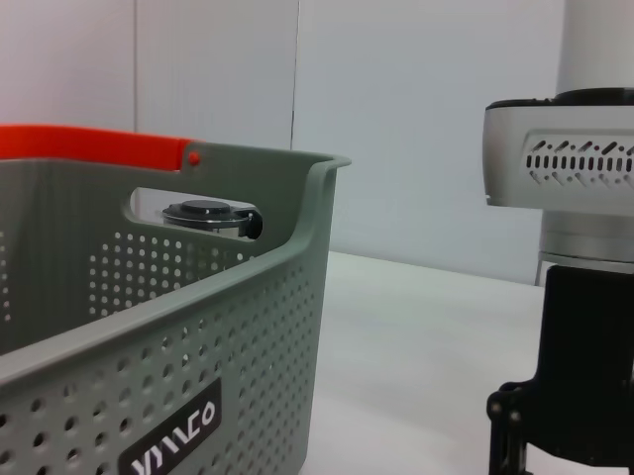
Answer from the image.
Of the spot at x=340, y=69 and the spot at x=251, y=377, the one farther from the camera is the spot at x=340, y=69.
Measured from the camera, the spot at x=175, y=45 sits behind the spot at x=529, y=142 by 0.41 m.
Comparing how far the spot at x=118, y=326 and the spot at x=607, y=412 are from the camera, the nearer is the spot at x=118, y=326.
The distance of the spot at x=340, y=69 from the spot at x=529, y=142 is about 0.69 m.
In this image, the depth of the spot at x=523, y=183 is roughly 0.24 m.
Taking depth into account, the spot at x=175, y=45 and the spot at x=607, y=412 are 0.56 m apart.
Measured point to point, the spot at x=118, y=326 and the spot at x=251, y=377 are 0.10 m apart.
